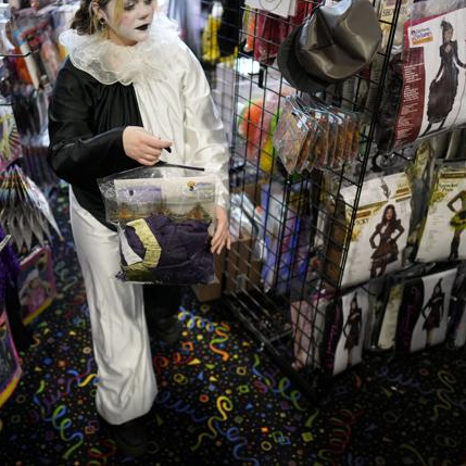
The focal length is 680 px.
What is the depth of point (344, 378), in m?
2.279
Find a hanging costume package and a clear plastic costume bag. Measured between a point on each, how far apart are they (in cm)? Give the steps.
Hanging costume package: at (439, 65), depth: about 168.7 cm
Clear plastic costume bag: at (163, 223), depth: about 169.1 cm
Offset in the image plane: about 78.9 cm
Depth offset = 169.1 - 168.7 = 0.4 cm
Total distance = sqrt(offset in the image plane^2 + depth offset^2) = sqrt(78.9^2 + 0.4^2) = 78.9 cm
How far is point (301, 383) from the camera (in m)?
2.235
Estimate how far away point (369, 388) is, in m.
2.242
